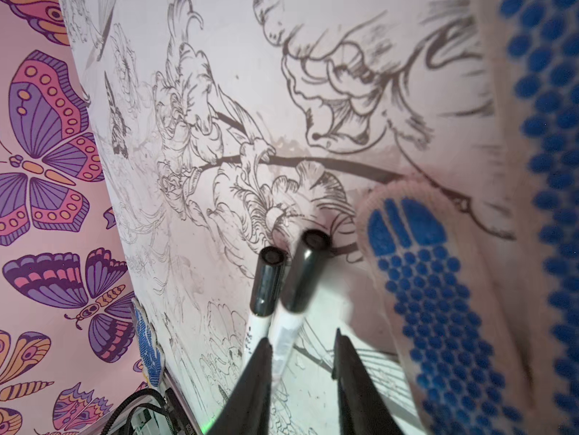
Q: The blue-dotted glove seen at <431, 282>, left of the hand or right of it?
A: right
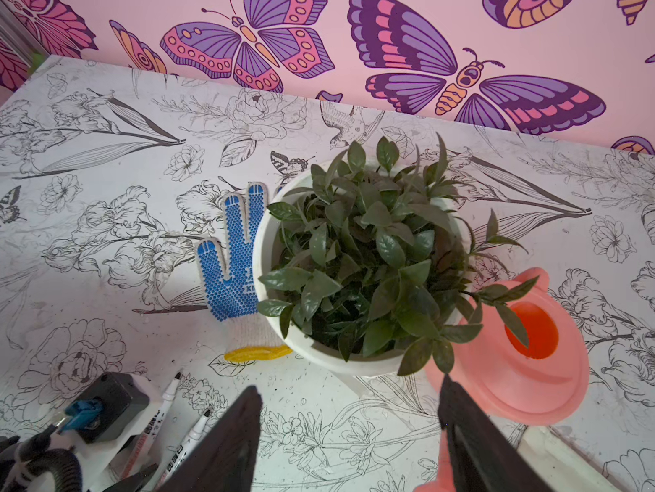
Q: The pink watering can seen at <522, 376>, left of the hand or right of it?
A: right
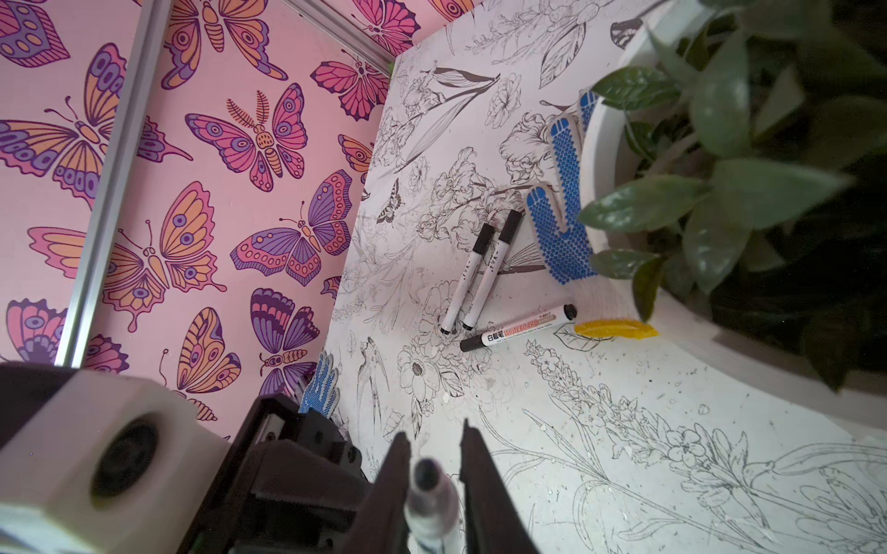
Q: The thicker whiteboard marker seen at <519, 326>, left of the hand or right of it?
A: right
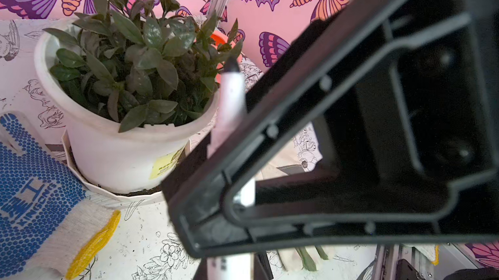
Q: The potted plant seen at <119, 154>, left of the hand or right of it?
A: left
